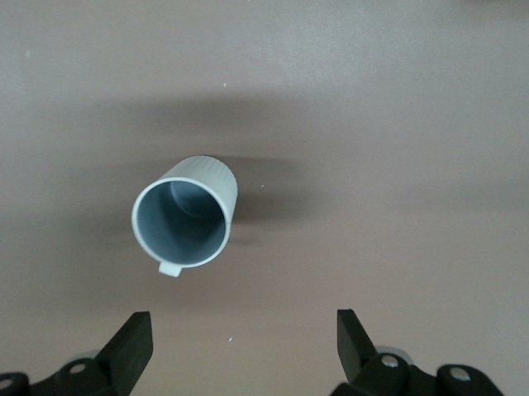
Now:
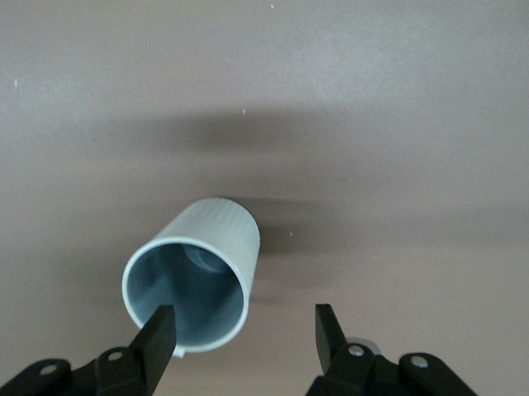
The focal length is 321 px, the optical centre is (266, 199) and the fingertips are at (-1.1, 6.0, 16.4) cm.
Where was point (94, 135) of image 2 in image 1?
[95, 106]
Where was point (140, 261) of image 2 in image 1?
[149, 194]
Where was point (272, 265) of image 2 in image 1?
[247, 211]
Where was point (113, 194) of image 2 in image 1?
[113, 153]
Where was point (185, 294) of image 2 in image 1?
[178, 232]
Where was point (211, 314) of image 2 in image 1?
[199, 245]
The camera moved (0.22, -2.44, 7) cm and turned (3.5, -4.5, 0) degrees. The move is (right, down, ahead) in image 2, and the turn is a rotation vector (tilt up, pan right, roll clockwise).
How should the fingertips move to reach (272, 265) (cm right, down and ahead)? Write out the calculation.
Match in image 1: (247, 211)
Lens distortion: small
Corrected for the turn = (247, 211) rotated by (-3.5, 4.5, 0) degrees = (272, 231)
Disparity in y = 231 − 265 = -34 px
Pixels from centre = 231 − 199 = 32 px
Depth = (focal length × move down − pixels from centre × move ahead) / disparity = (321 × (-2.44) − 32 × 7) / (-34) = (-783.24 − 224) / (-34) = -1007.24 / (-34) = 29.6 cm
Right of the camera = (x − centre x) × depth / focal length = (272 − 266) × 29.6 / 321 = 0.6 cm
Down from the camera = (y − centre y) × depth / focal length = (265 − 199) × 29.6 / 321 = 6.1 cm
Offset = (right, down, depth) − fingertips = (0.6, 6.1, 29.6) − (-1.1, 6.0, 16.4) = (1.7, 0.1, 13.2) cm
If I closed now, would that point be between the fingertips? no
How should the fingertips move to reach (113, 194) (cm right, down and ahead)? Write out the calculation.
Match in image 1: (113, 153)
Lens distortion: small
Corrected for the turn = (113, 153) rotated by (-3.5, 4.5, 0) degrees = (144, 174)
Disparity in x = 144 − 113 = 31 px
Pixels from centre = 144 − 266 = -122 px
Depth = (focal length × move right − pixels from centre × move ahead) / disparity = (321 × 0.22 − (-122) × 7) / 31 = (70.62 − (-854)) / 31 = 924.62 / 31 = 29.8 cm
Right of the camera = (x − centre x) × depth / focal length = (113 − 266) × 29.8 / 321 = -14.2 cm
Down from the camera = (y − centre y) × depth / focal length = (194 − 199) × 29.8 / 321 = -0.5 cm
Offset = (right, down, depth) − fingertips = (-14.2, -0.5, 29.8) − (-1.1, 6.0, 16.4) = (-13.1, -6.5, 13.4) cm
If I closed now, would that point be between the fingertips? no
